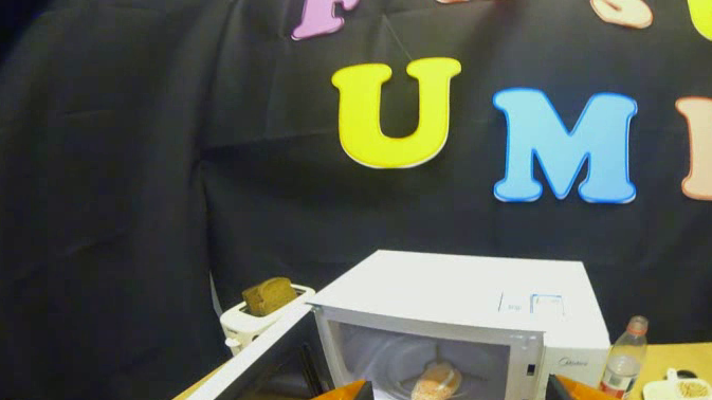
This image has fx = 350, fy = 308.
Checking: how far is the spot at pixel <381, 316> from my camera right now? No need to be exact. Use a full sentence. Measured from the camera, the spot at pixel <381, 316> is 0.40 m away.
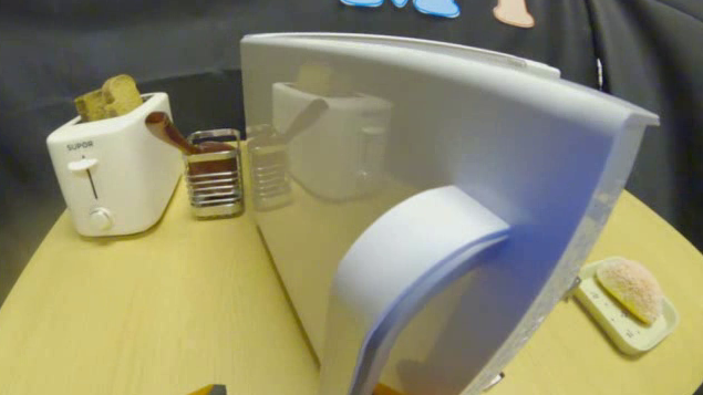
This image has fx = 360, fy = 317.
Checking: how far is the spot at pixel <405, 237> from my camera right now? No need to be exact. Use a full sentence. Measured from the camera, the spot at pixel <405, 237> is 0.08 m away.
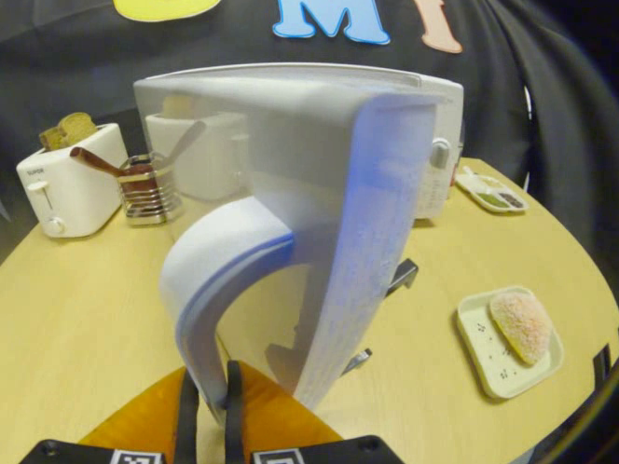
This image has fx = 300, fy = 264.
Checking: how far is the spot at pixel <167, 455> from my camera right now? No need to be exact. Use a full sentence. Measured from the camera, the spot at pixel <167, 455> is 0.06 m away.
